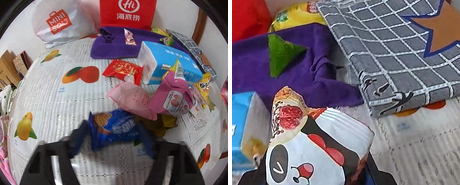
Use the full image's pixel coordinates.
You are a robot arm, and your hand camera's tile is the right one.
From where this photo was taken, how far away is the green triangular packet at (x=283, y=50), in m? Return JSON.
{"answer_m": 0.334}
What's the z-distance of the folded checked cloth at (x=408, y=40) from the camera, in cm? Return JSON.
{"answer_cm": 34.1}
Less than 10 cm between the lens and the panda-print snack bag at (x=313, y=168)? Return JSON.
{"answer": true}
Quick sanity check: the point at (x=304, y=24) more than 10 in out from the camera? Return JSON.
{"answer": true}
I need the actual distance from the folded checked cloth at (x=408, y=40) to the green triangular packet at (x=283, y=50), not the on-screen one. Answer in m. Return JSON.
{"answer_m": 0.215}
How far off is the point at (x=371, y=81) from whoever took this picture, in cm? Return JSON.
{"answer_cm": 24.7}
